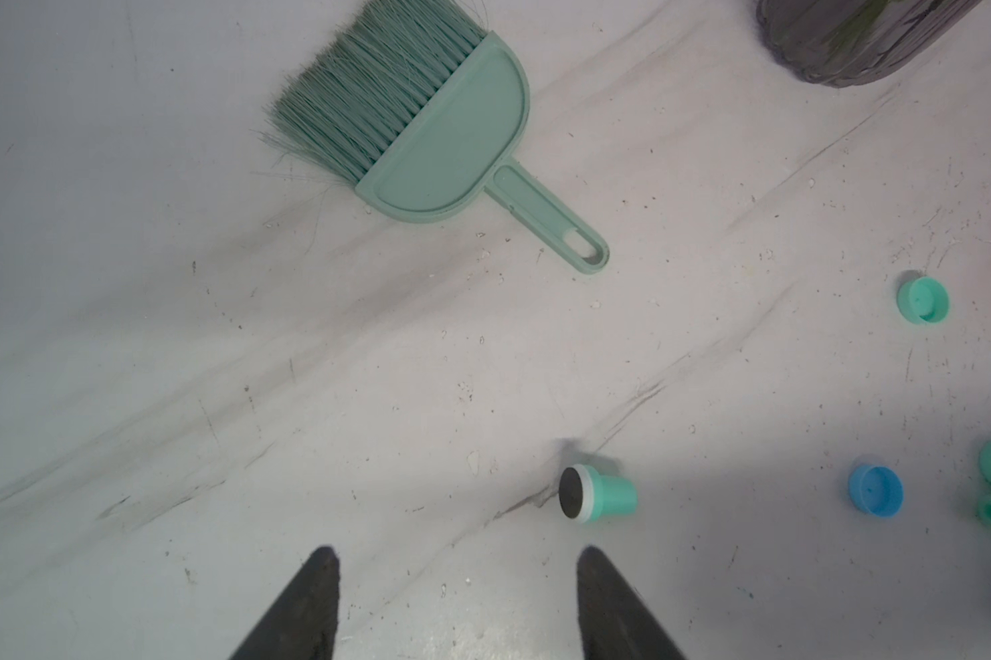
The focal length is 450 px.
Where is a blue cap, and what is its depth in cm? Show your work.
Pixel: (873, 481)
Opposite edges: (848, 491), (903, 491)
Size in the image = 903 − 848 = 55 px
Actual size ≈ 3.1 cm
Depth = focal length × actual size ÷ size in the image = 450 × 3.1 ÷ 55 = 25.4 cm
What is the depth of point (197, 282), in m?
0.241
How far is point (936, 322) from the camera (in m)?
0.276
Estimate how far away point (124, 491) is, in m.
0.225
